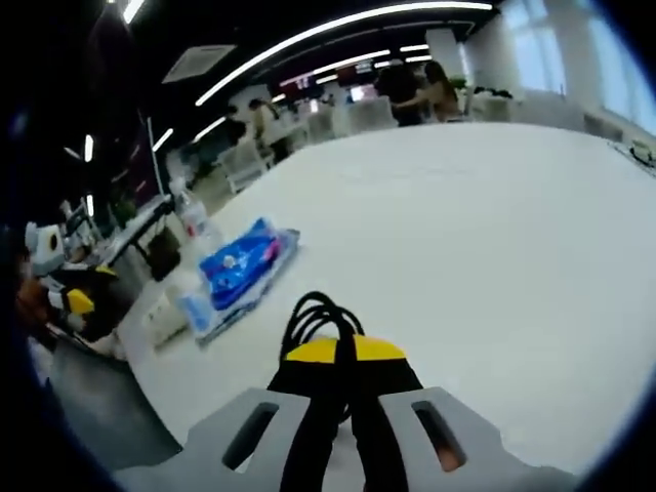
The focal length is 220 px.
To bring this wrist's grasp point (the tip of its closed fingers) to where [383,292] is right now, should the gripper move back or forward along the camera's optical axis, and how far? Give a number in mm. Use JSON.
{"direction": "forward", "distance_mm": 87}

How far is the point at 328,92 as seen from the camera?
3.033 metres

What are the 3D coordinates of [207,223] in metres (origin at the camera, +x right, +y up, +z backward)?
(-0.242, 0.033, -0.358)

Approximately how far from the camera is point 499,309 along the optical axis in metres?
0.150

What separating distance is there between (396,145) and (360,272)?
0.561m

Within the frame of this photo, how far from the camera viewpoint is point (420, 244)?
0.254 meters

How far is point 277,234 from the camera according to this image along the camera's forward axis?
316 mm

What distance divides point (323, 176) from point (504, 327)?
1.757 ft

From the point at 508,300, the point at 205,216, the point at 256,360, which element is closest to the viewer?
the point at 508,300

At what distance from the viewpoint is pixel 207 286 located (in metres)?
0.271

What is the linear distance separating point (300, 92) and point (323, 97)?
39.3cm

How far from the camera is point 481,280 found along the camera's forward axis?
7.17 inches

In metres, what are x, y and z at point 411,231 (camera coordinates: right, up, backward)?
(0.100, 0.014, -0.279)

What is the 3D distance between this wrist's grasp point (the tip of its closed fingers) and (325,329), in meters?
0.079

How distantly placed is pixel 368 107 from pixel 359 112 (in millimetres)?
123

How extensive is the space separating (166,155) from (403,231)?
506.1 cm

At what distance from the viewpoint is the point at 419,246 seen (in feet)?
0.825

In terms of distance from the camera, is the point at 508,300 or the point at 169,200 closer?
the point at 508,300

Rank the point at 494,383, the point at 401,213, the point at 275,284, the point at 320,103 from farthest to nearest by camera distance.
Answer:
the point at 320,103 > the point at 401,213 > the point at 275,284 > the point at 494,383

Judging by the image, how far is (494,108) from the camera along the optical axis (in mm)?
1882

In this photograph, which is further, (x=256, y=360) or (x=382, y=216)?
(x=382, y=216)

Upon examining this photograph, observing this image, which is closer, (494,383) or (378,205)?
(494,383)

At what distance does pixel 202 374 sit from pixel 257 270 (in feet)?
0.534

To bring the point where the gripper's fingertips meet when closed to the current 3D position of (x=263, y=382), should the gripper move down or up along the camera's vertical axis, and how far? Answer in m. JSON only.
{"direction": "down", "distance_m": 0.077}

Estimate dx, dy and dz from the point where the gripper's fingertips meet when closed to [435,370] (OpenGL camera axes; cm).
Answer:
(6.5, -4.4, -0.6)

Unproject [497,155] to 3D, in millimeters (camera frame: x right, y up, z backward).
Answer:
(402, 215, -401)

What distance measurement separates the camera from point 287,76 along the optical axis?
3297 millimetres
